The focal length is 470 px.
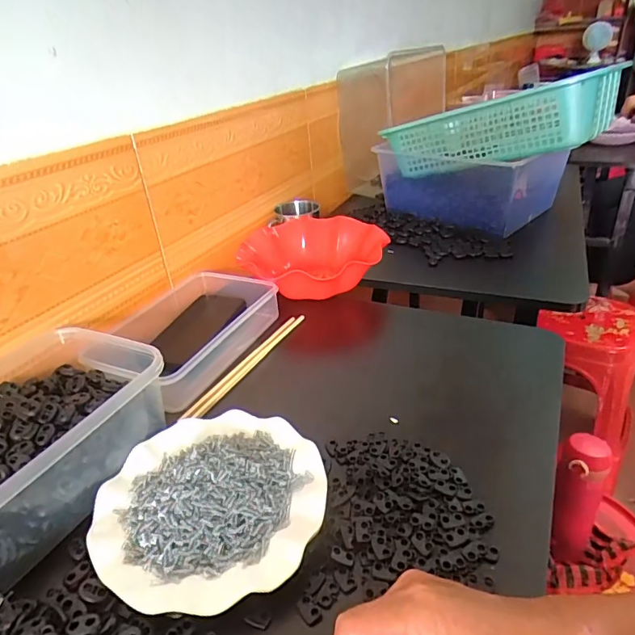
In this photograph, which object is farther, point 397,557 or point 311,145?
point 311,145

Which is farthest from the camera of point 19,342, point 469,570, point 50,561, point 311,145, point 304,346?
point 311,145

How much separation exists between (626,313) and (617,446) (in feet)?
1.159

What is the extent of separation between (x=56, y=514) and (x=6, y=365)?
184 mm

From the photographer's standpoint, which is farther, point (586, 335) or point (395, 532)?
point (586, 335)

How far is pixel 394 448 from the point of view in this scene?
432mm

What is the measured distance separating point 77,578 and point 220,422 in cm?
16.3

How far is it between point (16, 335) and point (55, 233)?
0.114 m

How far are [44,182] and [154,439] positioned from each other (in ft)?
0.945

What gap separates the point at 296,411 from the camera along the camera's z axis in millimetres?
534

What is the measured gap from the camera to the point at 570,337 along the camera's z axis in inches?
45.36

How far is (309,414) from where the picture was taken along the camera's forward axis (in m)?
0.528

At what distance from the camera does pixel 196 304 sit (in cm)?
73.0

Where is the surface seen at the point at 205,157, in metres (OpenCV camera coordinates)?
(-0.168, -0.241, 0.713)

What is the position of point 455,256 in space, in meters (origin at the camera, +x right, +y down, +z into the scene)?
(0.235, -0.104, 0.809)

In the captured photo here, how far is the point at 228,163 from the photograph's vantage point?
2.497 feet

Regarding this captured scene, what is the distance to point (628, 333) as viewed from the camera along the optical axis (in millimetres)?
1115

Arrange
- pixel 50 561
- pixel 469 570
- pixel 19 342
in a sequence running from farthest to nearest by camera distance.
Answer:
pixel 19 342
pixel 50 561
pixel 469 570

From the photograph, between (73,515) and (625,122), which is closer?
(73,515)

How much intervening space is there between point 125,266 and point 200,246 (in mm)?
155

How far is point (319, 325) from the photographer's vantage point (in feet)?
2.172

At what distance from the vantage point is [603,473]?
0.653 m

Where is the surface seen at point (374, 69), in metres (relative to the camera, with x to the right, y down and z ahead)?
(0.119, -0.518, 0.993)
